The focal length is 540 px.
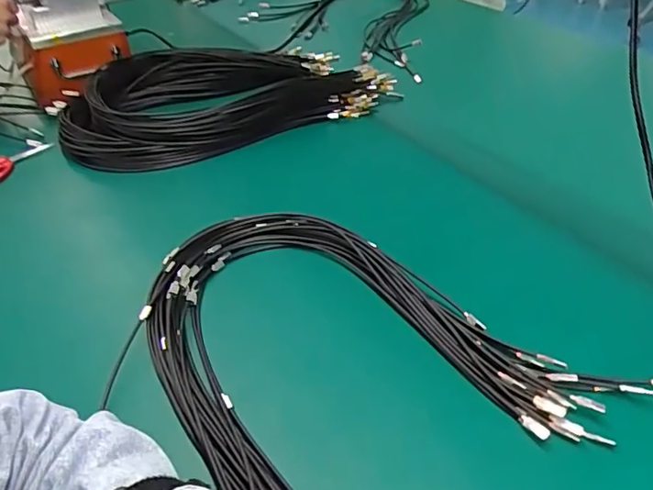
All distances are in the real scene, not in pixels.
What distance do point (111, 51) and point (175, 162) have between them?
0.996ft

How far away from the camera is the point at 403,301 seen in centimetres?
53.2

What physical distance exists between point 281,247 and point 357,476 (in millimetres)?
262

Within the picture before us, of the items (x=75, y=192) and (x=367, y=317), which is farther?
(x=75, y=192)

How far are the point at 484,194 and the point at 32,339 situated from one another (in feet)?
1.982

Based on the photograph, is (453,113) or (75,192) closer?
(75,192)

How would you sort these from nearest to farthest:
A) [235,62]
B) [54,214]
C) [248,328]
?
1. [248,328]
2. [54,214]
3. [235,62]

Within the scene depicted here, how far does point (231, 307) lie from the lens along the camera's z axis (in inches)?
23.42

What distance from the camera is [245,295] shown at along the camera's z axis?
59.9cm

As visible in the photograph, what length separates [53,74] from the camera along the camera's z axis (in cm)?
90.9

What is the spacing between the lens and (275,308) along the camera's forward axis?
1.941 ft

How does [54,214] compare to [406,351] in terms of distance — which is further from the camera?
[54,214]

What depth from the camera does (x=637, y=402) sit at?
1.441ft

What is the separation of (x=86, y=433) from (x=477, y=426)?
0.302 meters

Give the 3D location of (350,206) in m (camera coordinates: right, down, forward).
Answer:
(0.039, -0.063, 0.860)

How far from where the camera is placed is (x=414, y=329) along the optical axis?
51.3 cm

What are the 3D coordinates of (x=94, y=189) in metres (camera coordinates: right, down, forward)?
(-0.328, -0.078, 0.757)

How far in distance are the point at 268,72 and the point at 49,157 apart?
1.300 feet

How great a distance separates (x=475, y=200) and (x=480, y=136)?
385 mm

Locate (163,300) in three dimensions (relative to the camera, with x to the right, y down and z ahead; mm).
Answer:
(-163, 56, 537)

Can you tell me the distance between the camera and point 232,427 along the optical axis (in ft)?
1.411

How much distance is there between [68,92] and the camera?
3.004ft

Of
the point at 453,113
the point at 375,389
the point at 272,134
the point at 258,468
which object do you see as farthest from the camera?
the point at 453,113
